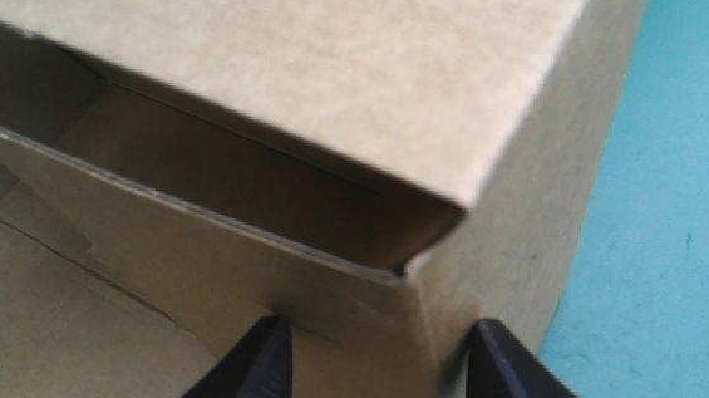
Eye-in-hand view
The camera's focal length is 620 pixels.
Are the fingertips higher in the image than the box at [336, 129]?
No.
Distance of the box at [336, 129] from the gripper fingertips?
Around 0.057 m to the box at [336, 129].
